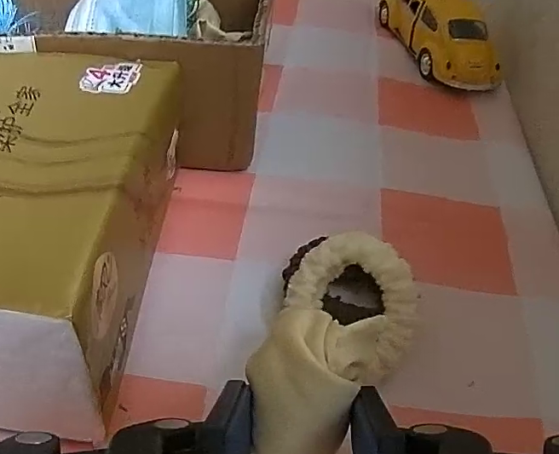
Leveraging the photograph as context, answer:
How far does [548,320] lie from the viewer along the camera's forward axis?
0.756 feet

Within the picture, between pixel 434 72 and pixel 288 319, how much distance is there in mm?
258

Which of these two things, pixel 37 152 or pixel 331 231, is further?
pixel 331 231

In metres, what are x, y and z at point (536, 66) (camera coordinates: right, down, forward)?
(0.145, -0.092, 0.334)

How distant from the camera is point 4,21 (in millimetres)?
314

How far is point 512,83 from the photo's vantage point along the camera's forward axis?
0.367 metres

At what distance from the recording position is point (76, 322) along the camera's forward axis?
144mm

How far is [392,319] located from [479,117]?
19.5 centimetres

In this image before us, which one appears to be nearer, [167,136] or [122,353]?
[122,353]

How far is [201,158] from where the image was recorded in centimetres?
27.6

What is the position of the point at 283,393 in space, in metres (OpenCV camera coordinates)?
(0.001, 0.036, 0.137)

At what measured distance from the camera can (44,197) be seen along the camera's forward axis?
17.0 centimetres

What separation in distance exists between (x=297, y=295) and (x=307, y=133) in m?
0.135

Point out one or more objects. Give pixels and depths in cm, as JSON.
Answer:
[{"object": "cream sock", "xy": [325, 350], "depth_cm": 14.0}]

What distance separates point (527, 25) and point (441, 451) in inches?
12.97

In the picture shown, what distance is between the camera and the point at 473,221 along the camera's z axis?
0.271 meters

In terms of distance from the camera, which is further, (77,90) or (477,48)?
(477,48)

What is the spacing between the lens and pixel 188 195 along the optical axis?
0.268 meters
